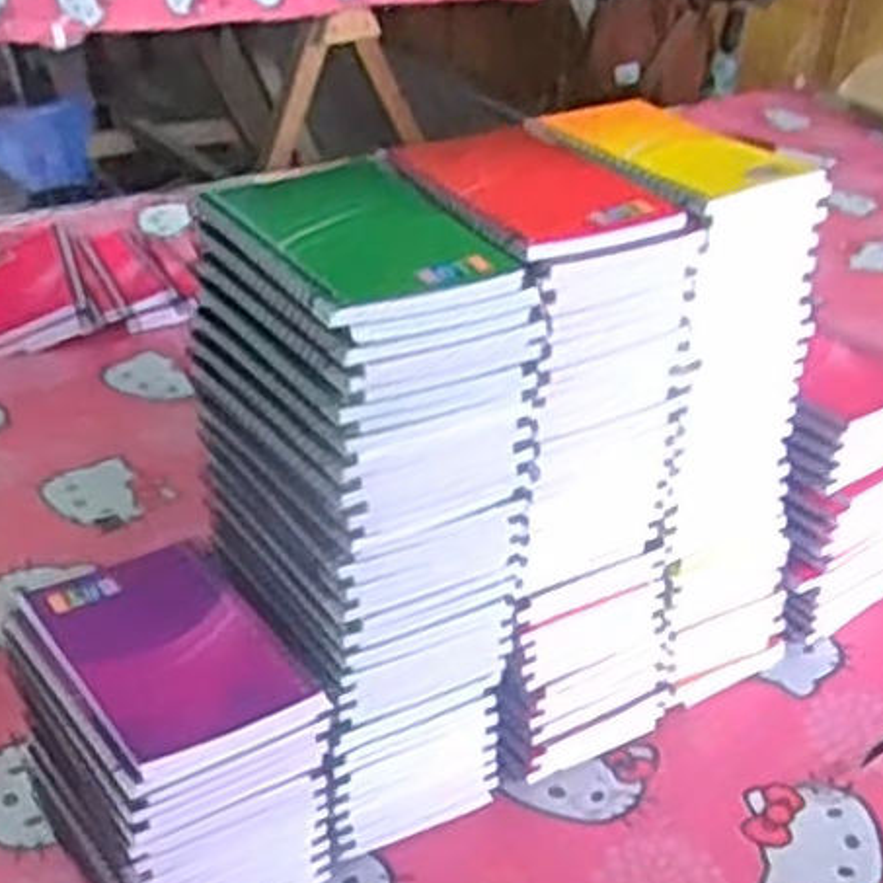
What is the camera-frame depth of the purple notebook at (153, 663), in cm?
55.1
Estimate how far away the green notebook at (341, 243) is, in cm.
51.8
